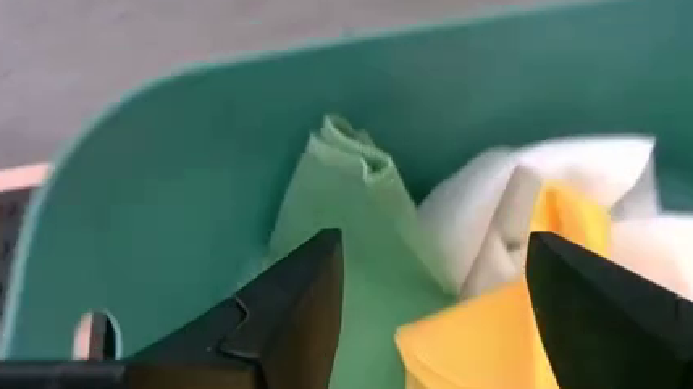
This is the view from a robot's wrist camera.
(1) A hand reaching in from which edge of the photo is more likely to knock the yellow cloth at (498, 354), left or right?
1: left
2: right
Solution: 2
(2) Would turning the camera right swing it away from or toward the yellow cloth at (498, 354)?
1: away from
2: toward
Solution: 2
